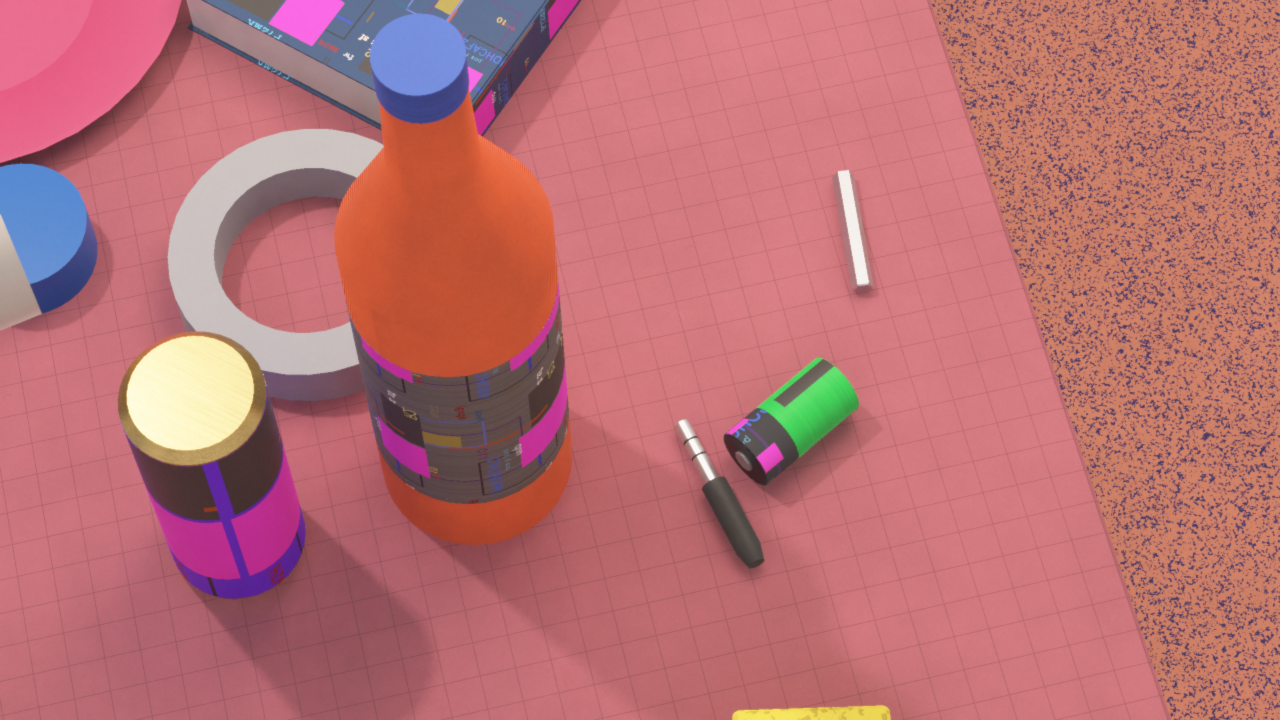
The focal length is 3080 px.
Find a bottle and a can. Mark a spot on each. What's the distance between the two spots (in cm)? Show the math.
Bottle: at (454, 302), depth ≈ 103.9 cm
Can: at (213, 463), depth ≈ 108.9 cm
Difference in the image plane ≈ 10.4 cm
Depth difference = 108.9 - 103.9 = 5.0 cm
Total distance = √(difference in the image plane² + depth difference²) = √(10.4² + 5.0²) = 11.5 cm
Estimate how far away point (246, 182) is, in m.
1.26
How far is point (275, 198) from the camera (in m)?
1.28
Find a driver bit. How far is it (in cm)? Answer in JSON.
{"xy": [852, 232], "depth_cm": 126.4}
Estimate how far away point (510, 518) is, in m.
1.20
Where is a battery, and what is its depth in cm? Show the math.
Position in the image: (791, 421)
Edges: (738, 465), (844, 376)
Span in pixels = √((844 - 738)² + (465 - 376)²) = 138 px
Real span ≈ 5.5 cm
Depth = focal length · real span / span in pixels = 3080 · 5.5 / 138 = 122.8 cm
